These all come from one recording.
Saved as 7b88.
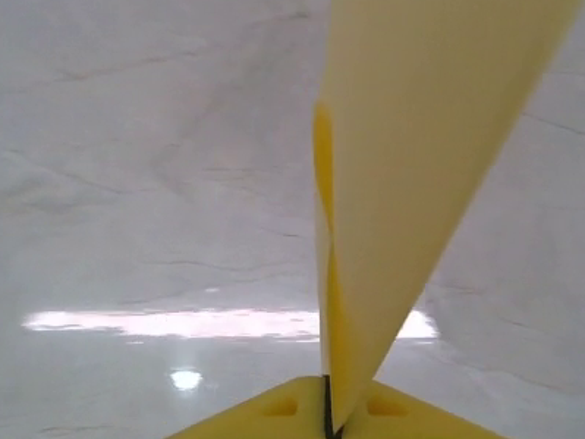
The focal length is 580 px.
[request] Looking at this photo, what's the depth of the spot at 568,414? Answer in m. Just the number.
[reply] 0.27
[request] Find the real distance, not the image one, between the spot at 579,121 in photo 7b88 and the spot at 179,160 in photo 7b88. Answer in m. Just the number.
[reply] 0.17
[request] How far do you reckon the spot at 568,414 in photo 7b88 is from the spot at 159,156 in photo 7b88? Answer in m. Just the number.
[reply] 0.23
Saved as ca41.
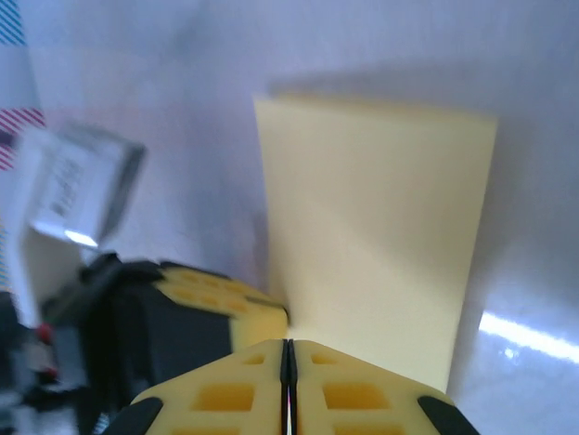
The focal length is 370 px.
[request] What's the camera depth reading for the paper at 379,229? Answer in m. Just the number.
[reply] 0.13
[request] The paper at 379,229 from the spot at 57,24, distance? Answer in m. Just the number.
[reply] 0.40
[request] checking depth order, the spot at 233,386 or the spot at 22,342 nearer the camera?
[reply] spot at 233,386
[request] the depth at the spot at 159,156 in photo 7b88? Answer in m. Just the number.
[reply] 0.24
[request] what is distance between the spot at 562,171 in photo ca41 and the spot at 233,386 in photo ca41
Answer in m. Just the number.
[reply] 0.09
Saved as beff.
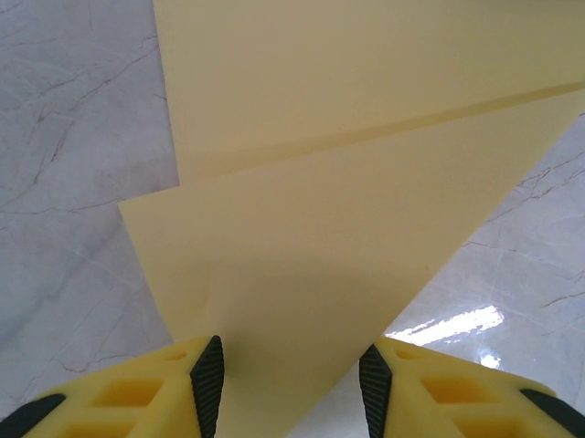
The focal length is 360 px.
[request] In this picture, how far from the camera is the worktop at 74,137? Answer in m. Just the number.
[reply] 0.11
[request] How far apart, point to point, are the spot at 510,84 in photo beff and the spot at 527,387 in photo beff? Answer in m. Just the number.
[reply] 0.09
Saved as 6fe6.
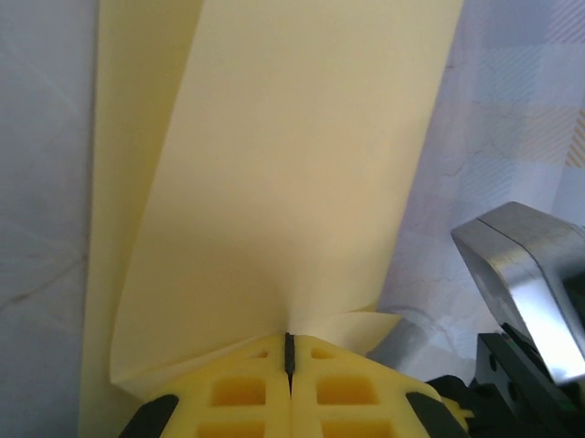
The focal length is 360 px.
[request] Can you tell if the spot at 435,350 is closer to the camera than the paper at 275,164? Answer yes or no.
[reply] No.
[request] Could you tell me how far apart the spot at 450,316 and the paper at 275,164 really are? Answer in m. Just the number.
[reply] 0.20
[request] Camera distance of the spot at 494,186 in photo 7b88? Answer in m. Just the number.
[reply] 0.25
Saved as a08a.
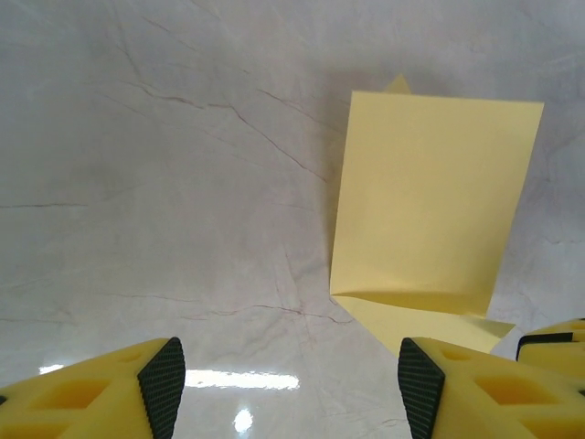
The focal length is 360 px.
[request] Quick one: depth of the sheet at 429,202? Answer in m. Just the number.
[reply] 0.18
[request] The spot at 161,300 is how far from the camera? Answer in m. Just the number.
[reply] 0.15
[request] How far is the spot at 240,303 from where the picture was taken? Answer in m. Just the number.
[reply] 0.16
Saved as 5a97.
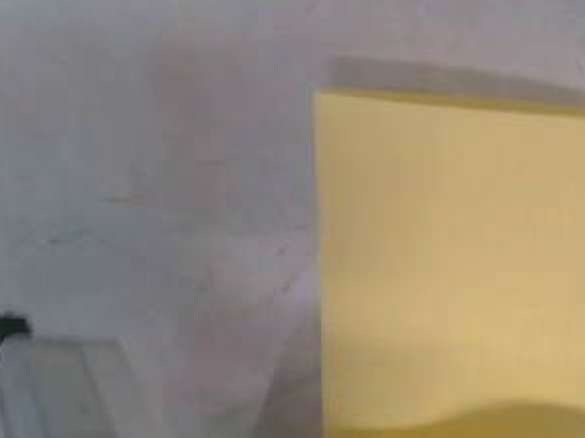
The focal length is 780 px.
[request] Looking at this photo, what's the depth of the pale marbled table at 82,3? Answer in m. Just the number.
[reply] 0.28
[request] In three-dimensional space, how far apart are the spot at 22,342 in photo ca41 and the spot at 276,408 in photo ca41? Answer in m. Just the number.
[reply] 0.11
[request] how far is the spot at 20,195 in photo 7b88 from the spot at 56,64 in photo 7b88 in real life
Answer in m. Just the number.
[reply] 0.06
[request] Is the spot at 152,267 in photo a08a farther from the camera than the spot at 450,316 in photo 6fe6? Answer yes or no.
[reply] No.
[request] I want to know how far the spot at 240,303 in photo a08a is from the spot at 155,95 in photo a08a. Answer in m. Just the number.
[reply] 0.10
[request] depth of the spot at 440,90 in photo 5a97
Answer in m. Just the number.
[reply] 0.20
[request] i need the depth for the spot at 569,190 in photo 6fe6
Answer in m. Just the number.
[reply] 0.55
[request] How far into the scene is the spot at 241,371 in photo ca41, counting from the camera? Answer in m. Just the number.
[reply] 0.07
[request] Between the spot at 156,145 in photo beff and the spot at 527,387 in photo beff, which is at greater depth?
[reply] spot at 156,145 in photo beff
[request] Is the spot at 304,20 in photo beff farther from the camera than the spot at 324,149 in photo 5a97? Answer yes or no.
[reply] No.
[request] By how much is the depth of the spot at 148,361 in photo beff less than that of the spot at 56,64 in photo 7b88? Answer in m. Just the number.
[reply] 0.16
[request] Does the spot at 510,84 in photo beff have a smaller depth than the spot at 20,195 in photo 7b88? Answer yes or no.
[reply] Yes.
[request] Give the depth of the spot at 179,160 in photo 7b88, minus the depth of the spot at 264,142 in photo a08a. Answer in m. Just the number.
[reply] 0.08
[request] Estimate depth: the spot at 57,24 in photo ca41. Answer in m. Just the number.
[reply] 0.35
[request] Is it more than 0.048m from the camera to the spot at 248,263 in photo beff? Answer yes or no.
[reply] Yes.
